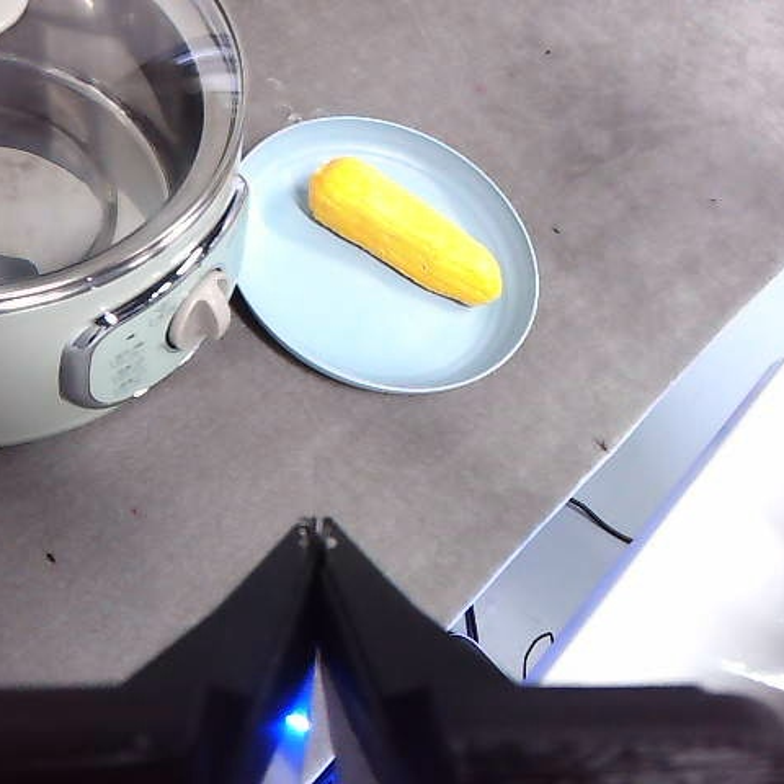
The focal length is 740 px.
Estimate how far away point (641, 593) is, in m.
0.41
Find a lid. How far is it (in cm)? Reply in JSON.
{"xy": [108, 113], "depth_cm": 39.6}
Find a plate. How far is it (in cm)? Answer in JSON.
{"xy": [353, 327], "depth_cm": 43.5}
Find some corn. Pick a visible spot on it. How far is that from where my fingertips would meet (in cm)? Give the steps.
Where the fingertips would meet: pixel (315, 542), depth: about 13.3 cm
Corn: pixel (404, 232), depth: about 44.3 cm
Ahead = object depth - fingertip depth = 44.3 - 13.3 = 31.0 cm
Right of the fingertips: about 5.3 cm
Down from the fingertips: about -12.3 cm
Total distance = sqrt(ahead^2 + right^2 + down^2) = sqrt(31.0^2 + 5.3^2 + (-12.3)^2) = 33.8 cm
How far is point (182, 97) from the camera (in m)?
0.35
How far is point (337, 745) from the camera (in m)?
0.10
